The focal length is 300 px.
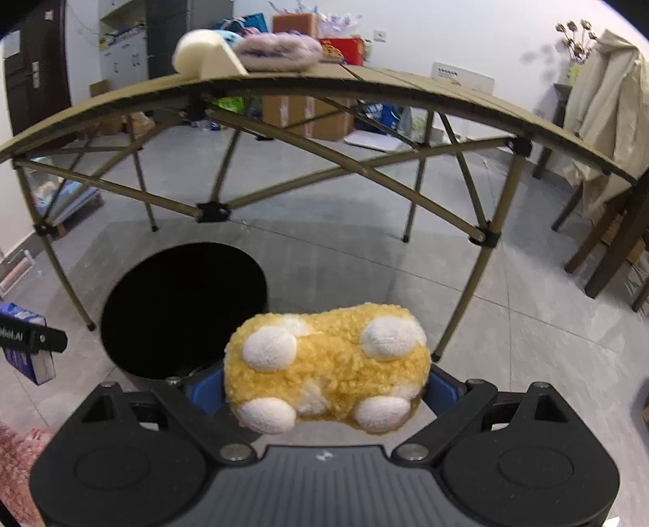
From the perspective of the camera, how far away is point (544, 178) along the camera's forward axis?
158.5cm

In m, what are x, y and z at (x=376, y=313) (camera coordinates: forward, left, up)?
(0.109, -0.018, -0.009)

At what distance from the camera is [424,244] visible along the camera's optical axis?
85.1cm

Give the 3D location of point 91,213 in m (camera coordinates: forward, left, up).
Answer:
(0.942, 0.994, 0.325)

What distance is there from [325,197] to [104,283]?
2.524 feet

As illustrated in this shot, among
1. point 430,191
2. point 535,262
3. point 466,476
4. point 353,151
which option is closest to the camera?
point 466,476

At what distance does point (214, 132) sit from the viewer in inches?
65.99

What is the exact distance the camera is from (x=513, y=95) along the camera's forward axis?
4.626 feet

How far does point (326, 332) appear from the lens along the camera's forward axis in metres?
0.10

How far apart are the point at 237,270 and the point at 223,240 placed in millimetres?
514

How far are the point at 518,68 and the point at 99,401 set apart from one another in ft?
7.72

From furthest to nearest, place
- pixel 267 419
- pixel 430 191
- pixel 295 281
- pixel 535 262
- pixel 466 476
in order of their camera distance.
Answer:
pixel 430 191, pixel 535 262, pixel 295 281, pixel 267 419, pixel 466 476

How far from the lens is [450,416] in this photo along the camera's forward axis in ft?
0.22

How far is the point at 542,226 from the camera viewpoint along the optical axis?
1.03 m

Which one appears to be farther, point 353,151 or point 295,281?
point 353,151

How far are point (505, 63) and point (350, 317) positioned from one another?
7.382 ft

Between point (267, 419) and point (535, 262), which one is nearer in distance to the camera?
point (267, 419)

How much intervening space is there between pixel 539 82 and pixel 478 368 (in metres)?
2.05

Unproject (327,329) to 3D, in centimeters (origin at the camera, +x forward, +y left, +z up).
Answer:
(10.6, 0.0, -1.4)

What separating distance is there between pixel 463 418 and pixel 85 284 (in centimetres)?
94.7

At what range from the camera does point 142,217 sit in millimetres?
906

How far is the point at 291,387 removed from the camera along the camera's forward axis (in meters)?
0.10

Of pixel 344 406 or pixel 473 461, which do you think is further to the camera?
pixel 344 406
